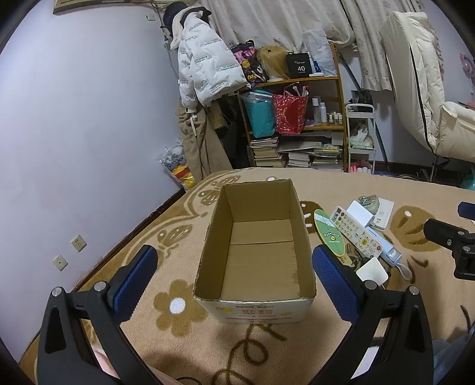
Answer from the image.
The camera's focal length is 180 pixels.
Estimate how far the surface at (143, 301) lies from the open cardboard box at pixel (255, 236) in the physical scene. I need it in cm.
Close to 28 cm.
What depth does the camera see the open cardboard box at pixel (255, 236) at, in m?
Close to 0.38 m.
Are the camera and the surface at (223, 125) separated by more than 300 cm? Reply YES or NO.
NO
